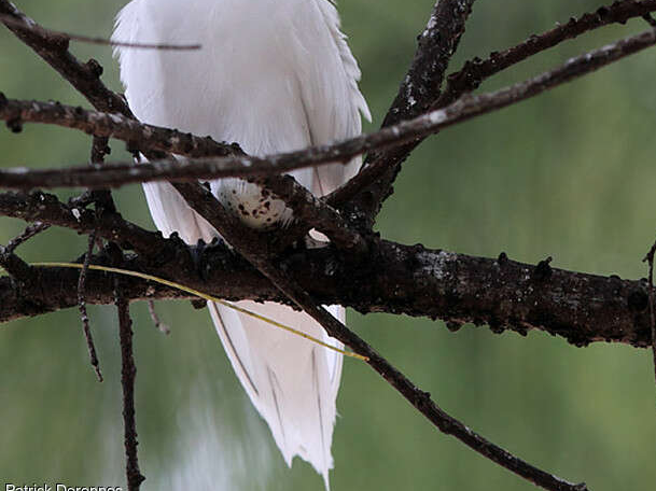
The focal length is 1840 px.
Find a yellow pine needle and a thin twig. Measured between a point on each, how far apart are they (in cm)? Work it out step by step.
Yellow pine needle: at (206, 297), depth: about 68.0 cm
Thin twig: at (652, 288), depth: about 65.5 cm
Offset across the image: about 16.1 cm
Depth offset = 68.0 - 65.5 = 2.5 cm
Distance = sqrt(offset across the image^2 + depth offset^2) = sqrt(16.1^2 + 2.5^2) = 16.3 cm
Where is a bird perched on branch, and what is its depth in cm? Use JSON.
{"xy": [248, 94], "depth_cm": 78.8}
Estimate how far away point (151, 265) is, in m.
0.682
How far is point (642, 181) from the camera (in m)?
1.016
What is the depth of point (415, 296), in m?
0.677
